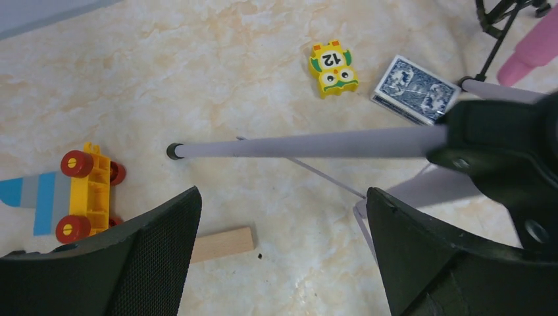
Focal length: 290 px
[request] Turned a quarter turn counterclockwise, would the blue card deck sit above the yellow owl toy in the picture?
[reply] yes
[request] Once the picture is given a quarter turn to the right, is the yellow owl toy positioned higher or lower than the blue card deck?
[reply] higher
